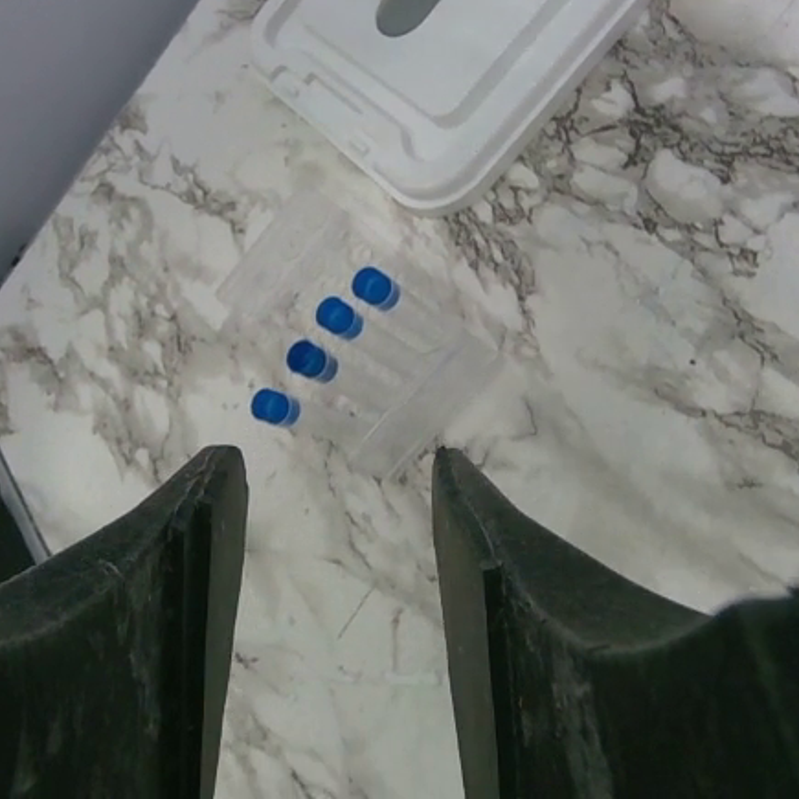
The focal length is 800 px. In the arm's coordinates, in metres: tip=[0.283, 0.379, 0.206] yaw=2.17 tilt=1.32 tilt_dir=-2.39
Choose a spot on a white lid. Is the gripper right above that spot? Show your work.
White lid: at (432, 100)
Where the gripper would land: (622, 579)
Offset right in the picture ≈ -0.054 m
Offset up in the picture ≈ 0.231 m
Picture right, in the arm's axes = (cos(yaw), sin(yaw)) = (cos(2.17), sin(2.17)) = (-0.564, 0.826)
Picture up, in the arm's axes = (-sin(yaw), cos(yaw)) = (-0.826, -0.564)
Move = offset right × picture right + offset up × picture up = -0.054 × (-0.564, 0.826) + 0.231 × (-0.826, -0.564) = (-0.160, -0.175) m
Target = tip + move = (0.283, 0.379) + (-0.160, -0.175) = (0.123, 0.204) m
Distance to move = √((-0.160)² + (-0.175)²) = 0.237 m
Lined up (within 0.02 m)? 0.237 ≥ 0.02, so no
